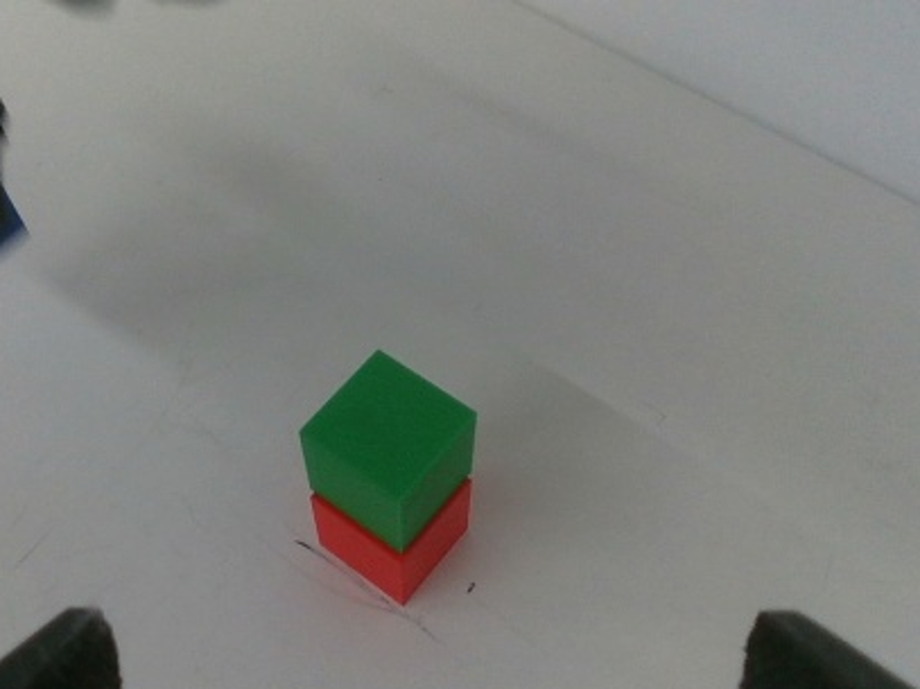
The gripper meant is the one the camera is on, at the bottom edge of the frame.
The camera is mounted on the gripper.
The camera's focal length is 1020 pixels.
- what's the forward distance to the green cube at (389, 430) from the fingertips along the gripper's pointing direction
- about 10.2in
